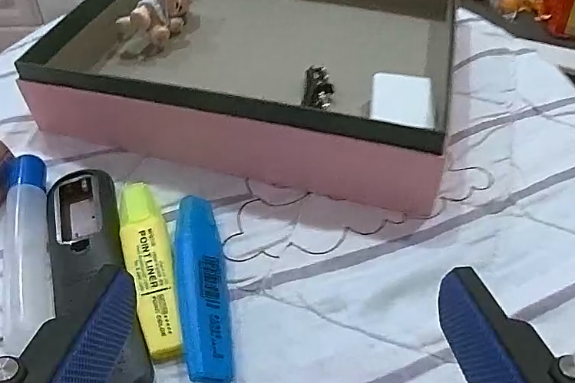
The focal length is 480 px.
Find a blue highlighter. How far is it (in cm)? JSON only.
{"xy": [206, 288], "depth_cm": 21.0}
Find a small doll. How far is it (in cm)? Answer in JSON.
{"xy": [160, 4], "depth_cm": 36.0}
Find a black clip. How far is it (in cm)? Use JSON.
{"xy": [318, 87], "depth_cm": 31.1}
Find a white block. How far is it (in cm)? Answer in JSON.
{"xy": [401, 99], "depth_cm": 28.1}
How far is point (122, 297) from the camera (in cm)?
10.4
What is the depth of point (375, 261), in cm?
23.1
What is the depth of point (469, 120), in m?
0.300
